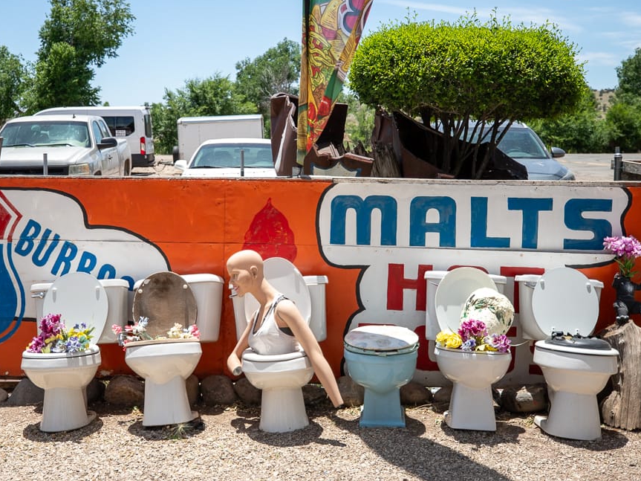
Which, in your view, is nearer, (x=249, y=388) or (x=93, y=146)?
(x=249, y=388)

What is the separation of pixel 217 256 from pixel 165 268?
0.43 metres

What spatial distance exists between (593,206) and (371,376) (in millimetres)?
2297

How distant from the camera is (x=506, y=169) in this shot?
34.0 ft

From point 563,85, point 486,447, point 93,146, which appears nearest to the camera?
point 486,447

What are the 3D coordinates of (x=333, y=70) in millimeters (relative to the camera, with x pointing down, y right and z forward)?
(-1441, 112, 6336)

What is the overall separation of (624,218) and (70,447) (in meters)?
4.46

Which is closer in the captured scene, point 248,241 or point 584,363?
point 584,363

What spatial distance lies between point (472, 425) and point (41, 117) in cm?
1086

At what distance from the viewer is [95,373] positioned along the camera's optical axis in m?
5.60

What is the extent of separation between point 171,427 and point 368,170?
4.69 meters

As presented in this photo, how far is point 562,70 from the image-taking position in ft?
33.2

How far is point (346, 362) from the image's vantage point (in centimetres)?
555

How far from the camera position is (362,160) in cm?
890

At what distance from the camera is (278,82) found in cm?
6078

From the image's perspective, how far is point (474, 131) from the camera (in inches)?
433

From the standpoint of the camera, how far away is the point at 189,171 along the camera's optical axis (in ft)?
39.5

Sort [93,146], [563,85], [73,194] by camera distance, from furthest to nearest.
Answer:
[93,146] → [563,85] → [73,194]

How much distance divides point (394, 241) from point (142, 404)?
7.69 feet

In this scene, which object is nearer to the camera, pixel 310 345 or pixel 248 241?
pixel 310 345

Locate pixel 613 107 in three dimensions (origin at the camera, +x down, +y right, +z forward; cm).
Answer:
(-875, 1915, 5000)

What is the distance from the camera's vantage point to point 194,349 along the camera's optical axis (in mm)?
5246

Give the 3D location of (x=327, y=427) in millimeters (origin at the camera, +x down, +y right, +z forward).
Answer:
(1316, 49, 5365)
